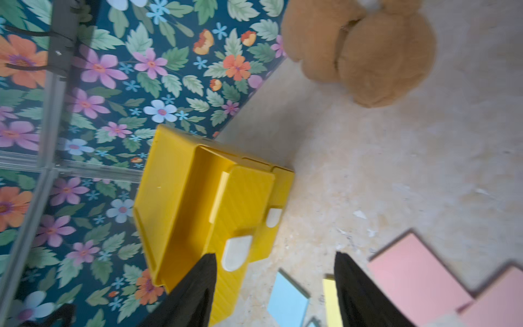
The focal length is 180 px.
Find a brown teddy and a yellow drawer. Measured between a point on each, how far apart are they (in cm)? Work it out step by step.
Brown teddy: at (361, 50), depth ≈ 23.5 cm
Yellow drawer: at (169, 198), depth ≈ 26.5 cm
Offset across the image ≈ 32.1 cm
Depth offset = 26.5 - 23.5 = 3.0 cm
Distance = √(offset across the image² + depth offset²) = √(32.1² + 3.0²) = 32.2 cm
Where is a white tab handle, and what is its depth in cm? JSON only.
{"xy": [236, 251], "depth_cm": 20.6}
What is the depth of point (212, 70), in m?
0.511
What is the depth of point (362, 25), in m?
0.235
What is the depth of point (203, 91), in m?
0.555
